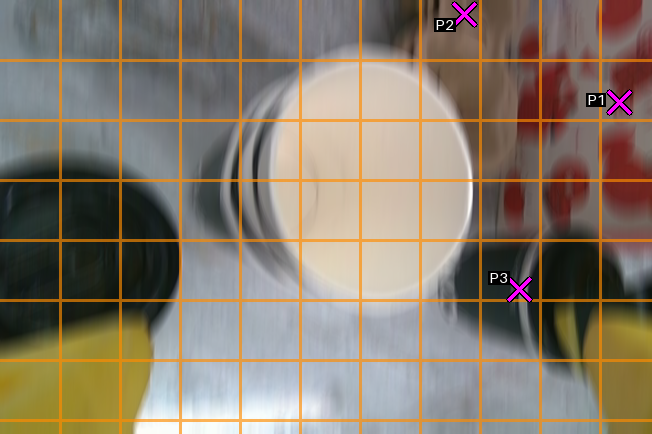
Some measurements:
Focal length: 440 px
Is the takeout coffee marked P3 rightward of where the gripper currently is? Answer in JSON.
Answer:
{"value": true}
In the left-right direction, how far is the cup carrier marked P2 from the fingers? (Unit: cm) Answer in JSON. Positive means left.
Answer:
{"left_cm": -7.1}
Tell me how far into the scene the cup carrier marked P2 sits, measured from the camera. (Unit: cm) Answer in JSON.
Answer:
{"value_cm": 31.0}
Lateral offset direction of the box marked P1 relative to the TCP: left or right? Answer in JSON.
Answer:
{"value": "right"}
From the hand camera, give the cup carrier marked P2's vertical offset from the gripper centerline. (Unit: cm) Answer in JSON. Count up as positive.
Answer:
{"up_cm": 4.5}
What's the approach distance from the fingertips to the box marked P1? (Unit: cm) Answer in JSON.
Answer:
{"value_cm": 25.0}
